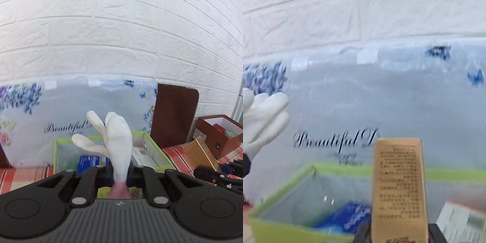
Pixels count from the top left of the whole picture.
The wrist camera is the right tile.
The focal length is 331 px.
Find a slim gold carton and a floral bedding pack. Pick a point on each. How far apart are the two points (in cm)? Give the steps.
Slim gold carton: pixel (399, 209), depth ≈ 13.4 cm
Floral bedding pack: pixel (397, 98), depth ≈ 41.2 cm
Offset in the image plane ≈ 8.9 cm
Depth offset = 41.2 − 13.4 = 27.8 cm
Straight-line distance = √(offset in the image plane² + depth offset²) = √(8.9² + 27.8²) = 29.2 cm
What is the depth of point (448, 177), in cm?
41.8
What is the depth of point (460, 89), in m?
0.383
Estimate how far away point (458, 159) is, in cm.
41.3
